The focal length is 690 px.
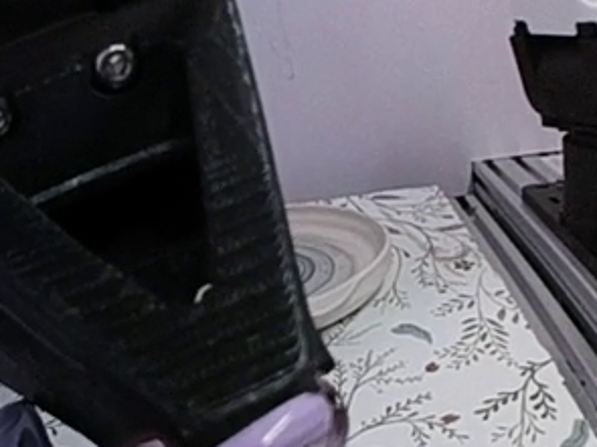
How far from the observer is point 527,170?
607 mm

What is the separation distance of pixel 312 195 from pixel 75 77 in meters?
0.57

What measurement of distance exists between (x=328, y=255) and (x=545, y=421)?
21.1 cm

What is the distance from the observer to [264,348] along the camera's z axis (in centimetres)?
7.3

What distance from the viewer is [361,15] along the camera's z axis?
2.017 feet

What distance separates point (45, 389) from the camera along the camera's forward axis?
0.09m

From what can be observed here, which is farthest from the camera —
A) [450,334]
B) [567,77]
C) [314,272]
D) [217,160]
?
[314,272]

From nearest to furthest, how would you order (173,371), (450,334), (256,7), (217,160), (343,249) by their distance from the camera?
(173,371)
(217,160)
(450,334)
(343,249)
(256,7)

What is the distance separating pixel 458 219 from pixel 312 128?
18.9cm

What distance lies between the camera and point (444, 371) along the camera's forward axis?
0.33 meters

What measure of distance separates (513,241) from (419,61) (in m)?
0.20

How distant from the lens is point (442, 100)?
644mm

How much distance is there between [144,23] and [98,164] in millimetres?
26

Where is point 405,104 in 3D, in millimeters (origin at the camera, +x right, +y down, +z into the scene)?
(102, -112, 643)

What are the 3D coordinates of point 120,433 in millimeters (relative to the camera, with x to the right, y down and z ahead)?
(-20, 24, 75)

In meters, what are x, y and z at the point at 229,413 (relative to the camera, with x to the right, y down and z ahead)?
(-0.007, 0.019, 0.067)

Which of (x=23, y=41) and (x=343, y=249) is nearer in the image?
(x=23, y=41)

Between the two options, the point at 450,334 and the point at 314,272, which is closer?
the point at 450,334

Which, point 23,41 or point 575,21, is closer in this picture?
point 23,41

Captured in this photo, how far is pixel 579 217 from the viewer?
434 millimetres

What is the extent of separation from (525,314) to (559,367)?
8.9 cm

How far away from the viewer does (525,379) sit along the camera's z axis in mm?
307

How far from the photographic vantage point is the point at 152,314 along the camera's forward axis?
7.6 cm
